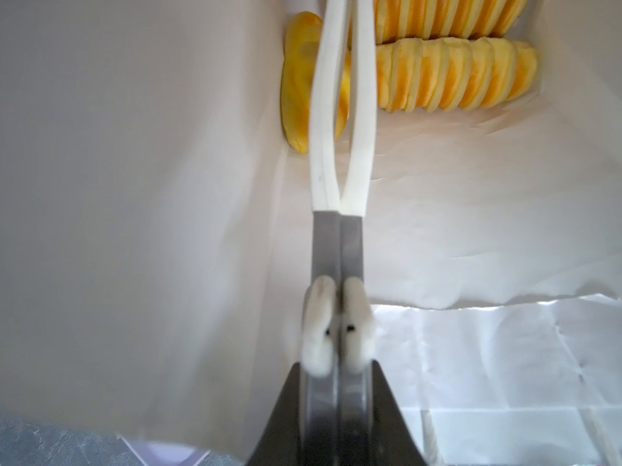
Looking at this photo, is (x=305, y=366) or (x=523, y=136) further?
(x=523, y=136)

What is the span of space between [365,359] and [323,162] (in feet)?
0.163

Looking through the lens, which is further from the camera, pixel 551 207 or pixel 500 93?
pixel 500 93

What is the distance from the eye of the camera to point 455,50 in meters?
0.230

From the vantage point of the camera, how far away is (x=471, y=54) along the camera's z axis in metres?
0.229

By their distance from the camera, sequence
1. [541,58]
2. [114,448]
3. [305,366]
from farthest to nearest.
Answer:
[114,448]
[541,58]
[305,366]

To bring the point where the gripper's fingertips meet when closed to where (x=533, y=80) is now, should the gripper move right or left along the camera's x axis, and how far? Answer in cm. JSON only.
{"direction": "right", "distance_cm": 21.3}

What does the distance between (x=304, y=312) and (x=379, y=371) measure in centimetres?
4.1

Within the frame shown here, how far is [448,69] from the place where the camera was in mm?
234

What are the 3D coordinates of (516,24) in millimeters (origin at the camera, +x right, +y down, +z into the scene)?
(198, -188, 236)

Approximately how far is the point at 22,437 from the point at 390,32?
605 millimetres

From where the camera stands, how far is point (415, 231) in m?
0.229

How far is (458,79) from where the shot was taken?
9.21 inches

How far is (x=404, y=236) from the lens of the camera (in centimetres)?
23.0

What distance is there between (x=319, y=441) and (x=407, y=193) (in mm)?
211

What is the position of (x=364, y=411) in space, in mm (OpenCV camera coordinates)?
(13, 41, 64)

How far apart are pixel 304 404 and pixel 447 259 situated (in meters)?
0.198

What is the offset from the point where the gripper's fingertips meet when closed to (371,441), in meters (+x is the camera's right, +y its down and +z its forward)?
(0.009, 0.001, -0.027)

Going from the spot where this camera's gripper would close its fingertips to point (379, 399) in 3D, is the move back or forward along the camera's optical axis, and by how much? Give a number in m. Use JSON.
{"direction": "back", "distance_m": 0.018}

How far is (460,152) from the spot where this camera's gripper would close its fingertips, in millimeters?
233

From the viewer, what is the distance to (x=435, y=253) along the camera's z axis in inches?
8.82

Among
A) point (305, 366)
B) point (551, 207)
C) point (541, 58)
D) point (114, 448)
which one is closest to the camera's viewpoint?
point (305, 366)

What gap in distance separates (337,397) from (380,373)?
3.3 centimetres

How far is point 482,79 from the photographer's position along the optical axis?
232mm

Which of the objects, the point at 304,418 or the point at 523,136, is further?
the point at 523,136

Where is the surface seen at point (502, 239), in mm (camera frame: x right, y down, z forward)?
(168, 6, 218)

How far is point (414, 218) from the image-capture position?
0.756ft
